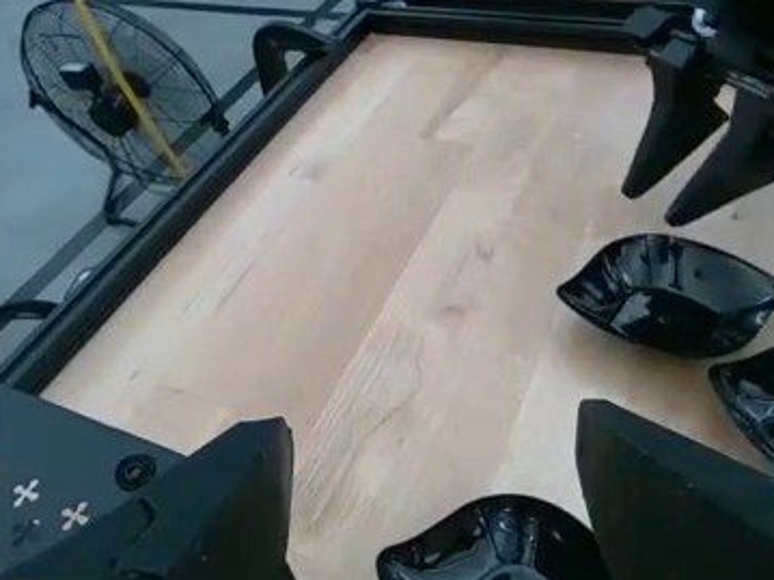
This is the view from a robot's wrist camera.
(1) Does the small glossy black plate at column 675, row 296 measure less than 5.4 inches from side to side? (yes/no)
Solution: yes
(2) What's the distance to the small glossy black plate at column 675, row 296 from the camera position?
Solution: 35.1 centimetres
